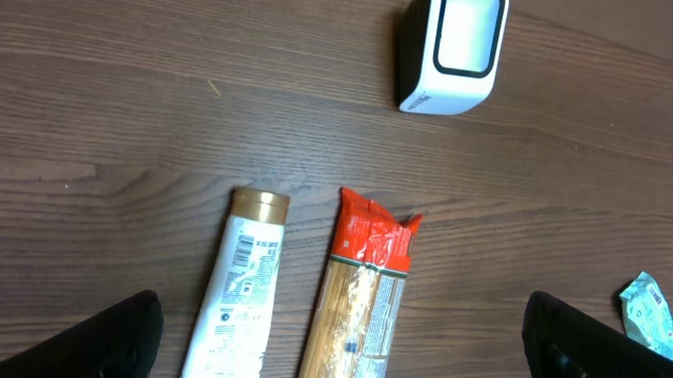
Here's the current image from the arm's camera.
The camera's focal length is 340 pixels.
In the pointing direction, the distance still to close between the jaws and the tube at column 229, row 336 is 0.131 meters.
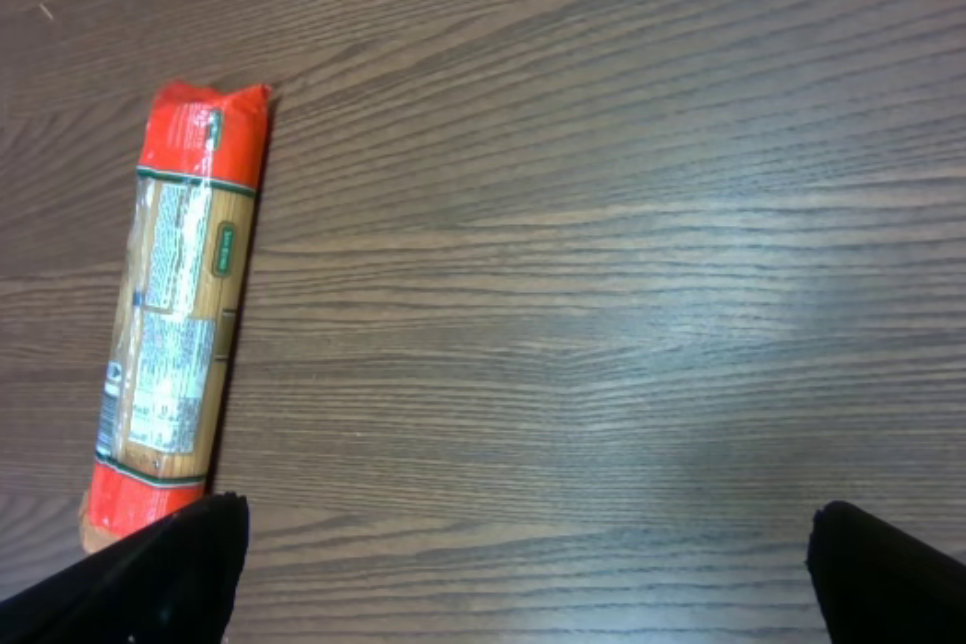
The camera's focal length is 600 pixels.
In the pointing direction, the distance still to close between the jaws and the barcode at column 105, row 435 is 0.231 meters.
